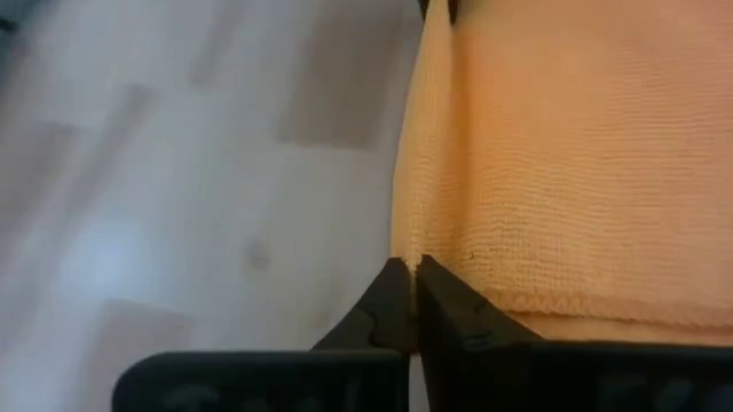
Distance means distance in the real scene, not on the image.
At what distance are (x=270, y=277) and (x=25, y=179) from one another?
13.9 centimetres

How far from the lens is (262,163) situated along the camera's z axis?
0.497 ft

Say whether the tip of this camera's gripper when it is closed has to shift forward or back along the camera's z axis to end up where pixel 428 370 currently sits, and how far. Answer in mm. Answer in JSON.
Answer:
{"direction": "back", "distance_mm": 27}

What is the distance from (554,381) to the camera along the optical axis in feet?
0.123

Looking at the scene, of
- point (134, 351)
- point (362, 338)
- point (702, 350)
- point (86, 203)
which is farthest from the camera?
point (86, 203)

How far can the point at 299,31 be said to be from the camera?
7.08 inches

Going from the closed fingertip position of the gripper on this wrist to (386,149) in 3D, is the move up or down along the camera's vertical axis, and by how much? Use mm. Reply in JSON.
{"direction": "up", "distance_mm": 41}

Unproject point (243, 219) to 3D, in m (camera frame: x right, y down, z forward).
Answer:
(-0.048, 0.004, 0.143)

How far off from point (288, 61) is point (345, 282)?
0.359ft

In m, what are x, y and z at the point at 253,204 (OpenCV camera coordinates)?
(-0.045, -0.001, 0.144)

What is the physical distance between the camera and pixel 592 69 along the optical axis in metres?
0.139

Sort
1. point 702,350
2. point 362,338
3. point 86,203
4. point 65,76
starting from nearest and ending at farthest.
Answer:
point 702,350 < point 362,338 < point 86,203 < point 65,76

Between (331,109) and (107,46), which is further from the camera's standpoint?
(107,46)

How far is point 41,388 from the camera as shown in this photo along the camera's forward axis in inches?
5.07

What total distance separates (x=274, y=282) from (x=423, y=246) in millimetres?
56

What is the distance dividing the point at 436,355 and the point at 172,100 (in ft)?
0.556

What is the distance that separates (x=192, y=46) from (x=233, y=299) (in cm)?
13.8

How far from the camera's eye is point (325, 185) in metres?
0.141

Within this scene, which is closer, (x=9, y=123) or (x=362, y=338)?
(x=362, y=338)

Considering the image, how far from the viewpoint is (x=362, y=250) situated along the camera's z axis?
0.128 meters

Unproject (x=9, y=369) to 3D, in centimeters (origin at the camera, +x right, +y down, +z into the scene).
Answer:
(-13.0, 5.9, 13.4)

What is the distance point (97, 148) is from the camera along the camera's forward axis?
173 mm

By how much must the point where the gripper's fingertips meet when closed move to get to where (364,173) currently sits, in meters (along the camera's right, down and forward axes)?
(-0.012, -0.031, 0.031)

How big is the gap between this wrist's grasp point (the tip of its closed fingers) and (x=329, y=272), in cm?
3.0

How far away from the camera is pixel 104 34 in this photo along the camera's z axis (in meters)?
0.211

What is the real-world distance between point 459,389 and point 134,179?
0.524ft

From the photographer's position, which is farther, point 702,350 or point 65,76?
point 65,76
